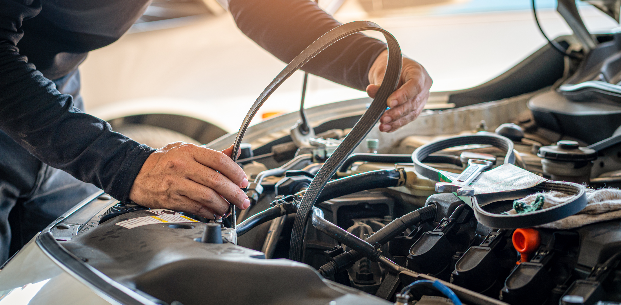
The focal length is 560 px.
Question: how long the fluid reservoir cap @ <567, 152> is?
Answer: 0.088 m

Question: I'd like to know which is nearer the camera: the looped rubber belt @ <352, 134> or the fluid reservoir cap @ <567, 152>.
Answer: the looped rubber belt

